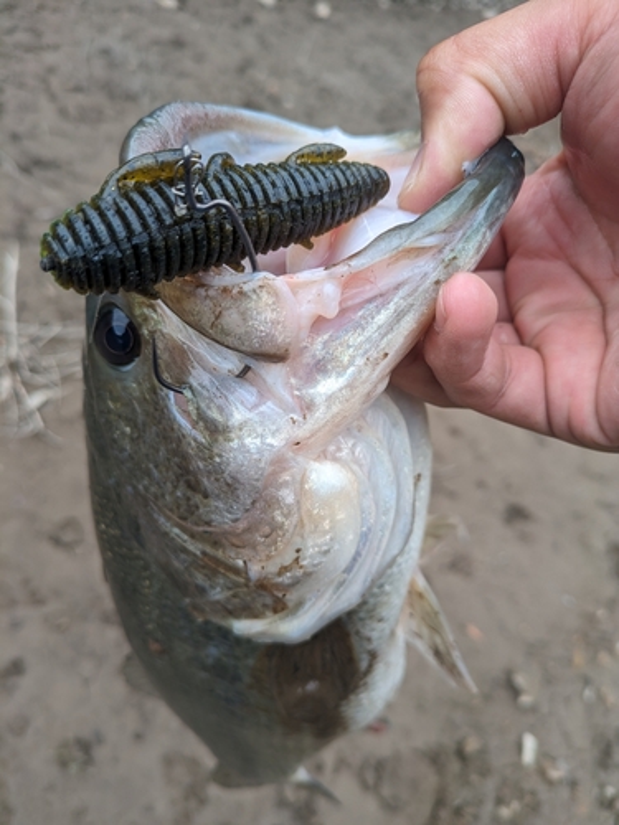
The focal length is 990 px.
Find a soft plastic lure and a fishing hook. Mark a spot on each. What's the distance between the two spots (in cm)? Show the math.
Soft plastic lure: at (203, 216), depth ≈ 24.6 cm
Fishing hook: at (212, 205), depth ≈ 24.5 cm
Offset across the image ≈ 0.3 cm
Depth offset = 24.6 − 24.5 = 0.1 cm
Straight-line distance = √(offset across the image² + depth offset²) = √(0.3² + 0.1²) = 0.3 cm
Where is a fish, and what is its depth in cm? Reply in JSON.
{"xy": [278, 454], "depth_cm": 29.2}
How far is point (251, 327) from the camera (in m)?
0.273
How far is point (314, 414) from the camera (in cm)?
28.9
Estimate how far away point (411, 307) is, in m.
0.293
